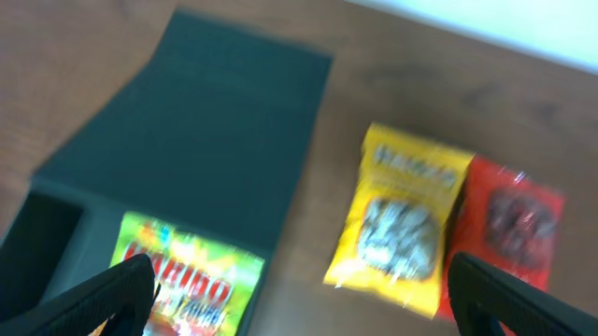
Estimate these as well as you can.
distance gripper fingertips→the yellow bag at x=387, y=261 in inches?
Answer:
8.8
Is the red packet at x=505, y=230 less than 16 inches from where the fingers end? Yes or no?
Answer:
yes
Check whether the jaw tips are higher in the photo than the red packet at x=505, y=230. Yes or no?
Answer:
no
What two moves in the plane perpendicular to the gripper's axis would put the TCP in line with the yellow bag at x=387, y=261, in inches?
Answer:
3.4 right; 5.3 down
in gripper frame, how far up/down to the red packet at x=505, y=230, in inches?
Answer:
4.4 down
